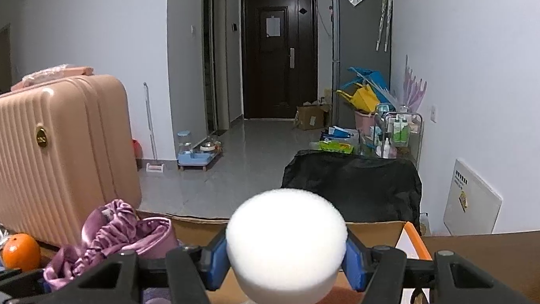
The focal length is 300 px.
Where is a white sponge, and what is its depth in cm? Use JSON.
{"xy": [286, 245], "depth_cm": 10.5}
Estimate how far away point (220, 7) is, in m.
3.47
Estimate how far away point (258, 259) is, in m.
0.10
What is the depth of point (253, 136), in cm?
377.7
